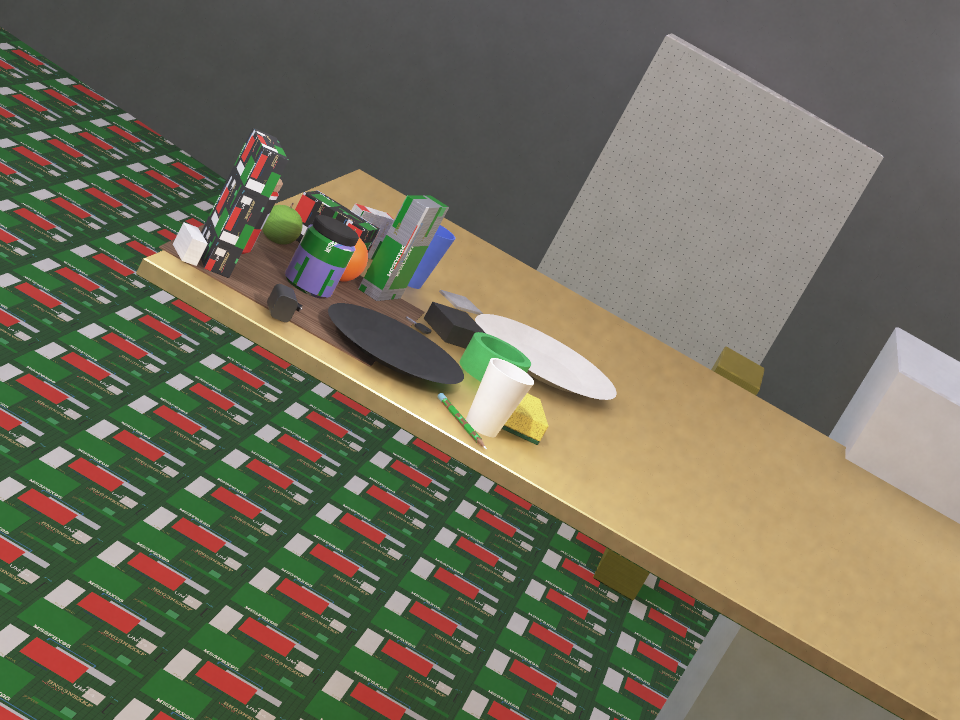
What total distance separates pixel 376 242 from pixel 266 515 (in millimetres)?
1292

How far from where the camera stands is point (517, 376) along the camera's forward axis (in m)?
2.780

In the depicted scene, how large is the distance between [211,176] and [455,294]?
3.565m

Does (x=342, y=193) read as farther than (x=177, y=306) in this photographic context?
No

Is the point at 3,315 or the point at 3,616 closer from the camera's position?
the point at 3,616

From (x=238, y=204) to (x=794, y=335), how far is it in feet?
11.490

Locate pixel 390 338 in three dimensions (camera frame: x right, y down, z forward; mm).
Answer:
(-133, -32, 2922)

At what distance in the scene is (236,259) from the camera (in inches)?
110.23

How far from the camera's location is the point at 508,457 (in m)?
2.717

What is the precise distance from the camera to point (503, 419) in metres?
2.749

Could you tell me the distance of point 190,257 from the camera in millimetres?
2777

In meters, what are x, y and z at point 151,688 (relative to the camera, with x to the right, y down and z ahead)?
(-0.583, 0.583, 3.485)

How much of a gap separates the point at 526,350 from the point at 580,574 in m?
1.909

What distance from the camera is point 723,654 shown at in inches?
150.51

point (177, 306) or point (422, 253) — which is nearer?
point (422, 253)

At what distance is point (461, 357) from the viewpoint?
3.014 m

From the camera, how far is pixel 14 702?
3229mm
